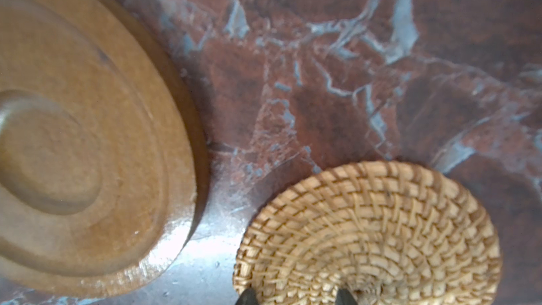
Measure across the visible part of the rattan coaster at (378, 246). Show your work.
Actual size ~ 10.0 cm
Edge pixels: (236, 264), (501, 264)
Size in pixels = 501 - 236 = 265 px
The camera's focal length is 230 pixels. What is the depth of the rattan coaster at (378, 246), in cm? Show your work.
Depth = focal length * actual size / size in pixels = 230 * 10.0 / 265 = 8.7 cm
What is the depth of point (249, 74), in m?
0.072
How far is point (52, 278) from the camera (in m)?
0.090
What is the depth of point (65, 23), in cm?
6.1
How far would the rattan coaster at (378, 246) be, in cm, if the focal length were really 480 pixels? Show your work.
Depth = focal length * actual size / size in pixels = 480 * 10.0 / 265 = 18.1 cm
